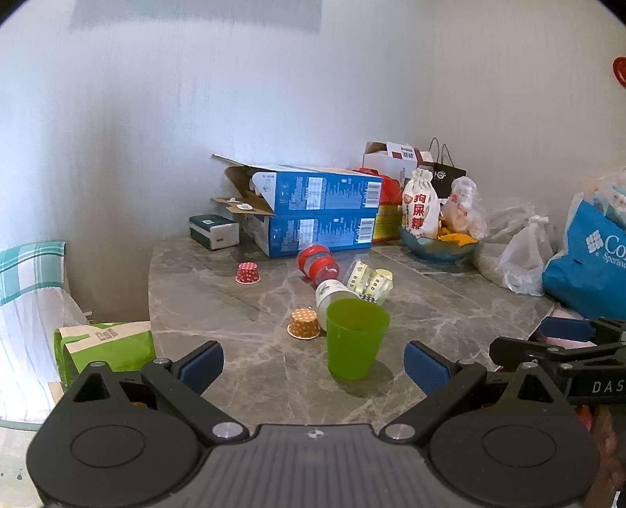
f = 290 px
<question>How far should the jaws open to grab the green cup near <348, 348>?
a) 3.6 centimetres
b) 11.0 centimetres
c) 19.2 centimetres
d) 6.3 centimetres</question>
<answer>d</answer>
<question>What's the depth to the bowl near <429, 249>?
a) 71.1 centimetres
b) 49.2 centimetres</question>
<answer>a</answer>
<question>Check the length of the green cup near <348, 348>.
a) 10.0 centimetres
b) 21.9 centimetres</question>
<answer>a</answer>
